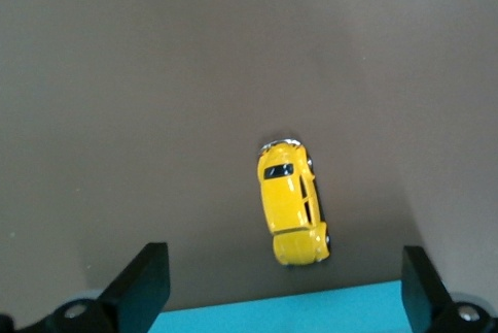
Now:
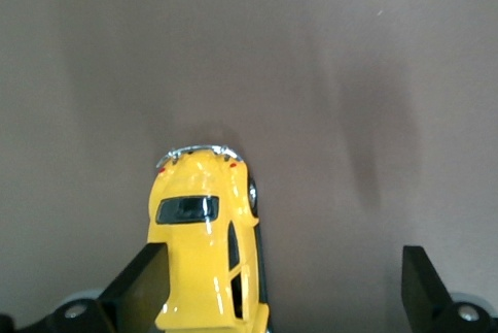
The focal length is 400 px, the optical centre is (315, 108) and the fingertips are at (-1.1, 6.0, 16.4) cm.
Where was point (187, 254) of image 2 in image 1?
[280, 193]
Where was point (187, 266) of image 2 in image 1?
[281, 200]
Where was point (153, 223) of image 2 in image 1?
[262, 179]
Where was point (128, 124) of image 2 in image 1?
[239, 133]
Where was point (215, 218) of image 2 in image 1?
[292, 174]
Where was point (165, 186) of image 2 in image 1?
[265, 161]
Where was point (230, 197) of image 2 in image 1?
[299, 164]
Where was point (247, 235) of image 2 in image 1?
[309, 182]
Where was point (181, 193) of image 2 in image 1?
[274, 164]
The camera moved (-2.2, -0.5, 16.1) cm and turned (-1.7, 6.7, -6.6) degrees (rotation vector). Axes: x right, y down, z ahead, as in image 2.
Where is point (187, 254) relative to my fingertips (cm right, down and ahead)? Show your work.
Match in image 1: (280, 193)
Lens distortion: small
Corrected for the turn = (280, 193) rotated by (1.7, -6.7, 6.6) degrees = (224, 175)
Parallax in y = 175 − 254 = -79 px
Pixels from centre = 175 − 108 = 67 px
Depth = (focal length × move down − pixels from centre × move ahead) ÷ parallax = (400 × (-0.5) − 67 × 16.1) ÷ (-79) = (-200 − 1078.7) ÷ (-79) = -1278.7 ÷ (-79) = 16.2 cm
Right of the camera = (x − centre x) × depth ÷ focal length = (187 − 315) × 16.2 ÷ 400 = -5.2 cm
Down from the camera = (y − centre y) × depth ÷ focal length = (254 − 108) × 16.2 ÷ 400 = 5.9 cm
Offset = (right, down, depth) − fingertips = (-5.2, 5.9, 16.2) − (-1.1, 6.0, 16.4) = (-4.1, -0.1, -0.2) cm
Between the fingers? maybe
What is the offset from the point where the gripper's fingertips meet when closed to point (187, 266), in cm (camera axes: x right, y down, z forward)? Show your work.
Match in image 1: (281, 200)
Lens distortion: small
Corrected for the turn = (281, 200) rotated by (1.7, -6.7, 6.6) degrees = (224, 182)
Parallax in y = 182 − 266 = -84 px
Pixels from centre = 182 − 108 = 74 px
Depth = (focal length × move down − pixels from centre × move ahead) ÷ parallax = (400 × (-0.5) − 74 × 16.1) ÷ (-84) = (-200 − 1191.4) ÷ (-84) = -1391.4 ÷ (-84) = 16.6 cm
Right of the camera = (x − centre x) × depth ÷ focal length = (187 − 315) × 16.6 ÷ 400 = -5.3 cm
Down from the camera = (y − centre y) × depth ÷ focal length = (266 − 108) × 16.6 ÷ 400 = 6.6 cm
Offset = (right, down, depth) − fingertips = (-5.3, 6.6, 16.6) − (-1.1, 6.0, 16.4) = (-4.2, 0.6, 0.2) cm
Between the fingers? maybe
